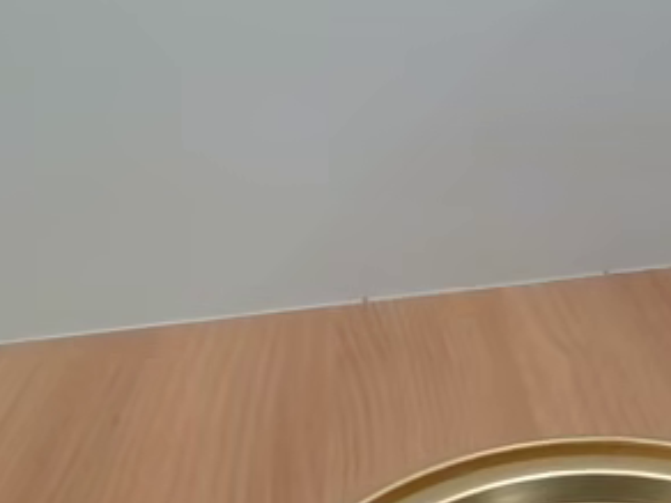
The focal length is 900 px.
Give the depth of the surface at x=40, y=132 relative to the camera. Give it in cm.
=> 46.8 cm
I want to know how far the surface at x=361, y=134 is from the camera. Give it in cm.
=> 46.4 cm
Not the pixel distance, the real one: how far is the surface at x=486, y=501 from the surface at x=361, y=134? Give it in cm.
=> 26.5 cm
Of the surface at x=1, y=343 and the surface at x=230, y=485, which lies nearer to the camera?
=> The surface at x=230, y=485
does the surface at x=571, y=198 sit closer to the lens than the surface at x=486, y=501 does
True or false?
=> False
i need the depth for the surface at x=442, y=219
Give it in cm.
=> 48.3 cm
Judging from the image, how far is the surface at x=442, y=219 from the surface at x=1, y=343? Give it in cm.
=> 25.0 cm
